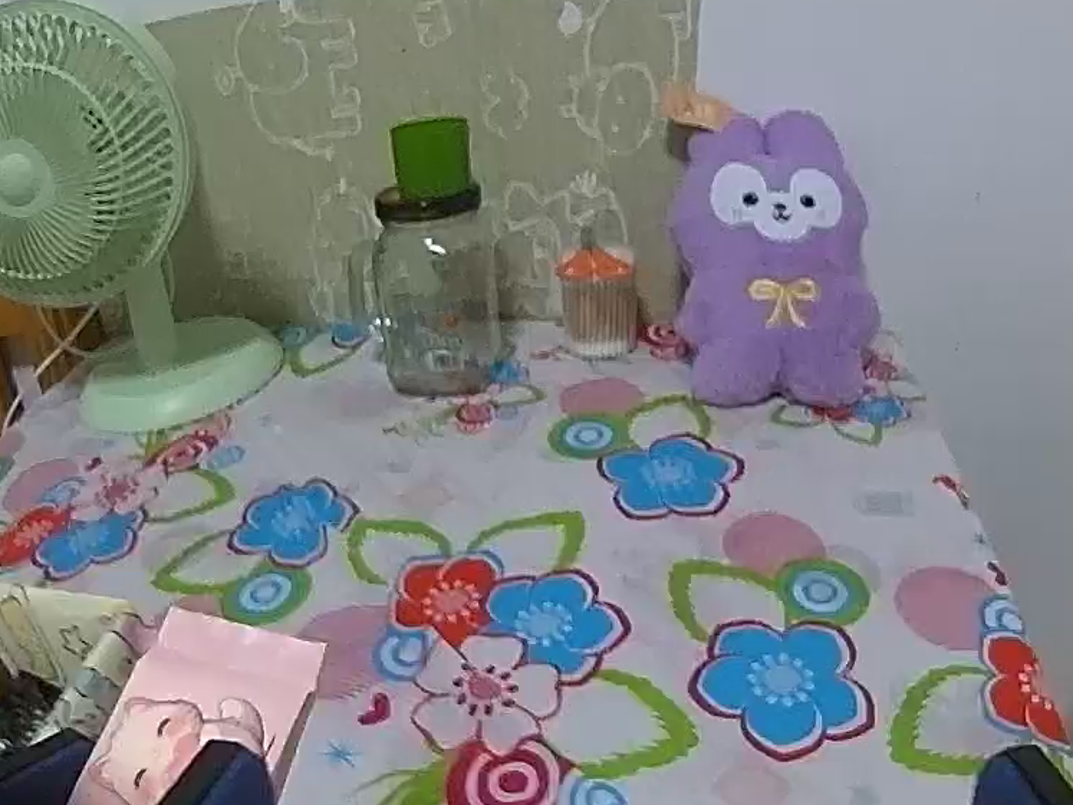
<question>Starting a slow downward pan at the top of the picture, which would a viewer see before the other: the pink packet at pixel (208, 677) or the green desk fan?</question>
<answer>the green desk fan</answer>
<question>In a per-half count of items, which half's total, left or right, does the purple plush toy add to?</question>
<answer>right</answer>
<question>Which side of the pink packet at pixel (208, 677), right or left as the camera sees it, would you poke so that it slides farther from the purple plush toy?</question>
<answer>right</answer>
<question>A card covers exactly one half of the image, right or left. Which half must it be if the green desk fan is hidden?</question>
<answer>left</answer>
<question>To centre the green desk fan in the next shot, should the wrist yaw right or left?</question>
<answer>left</answer>
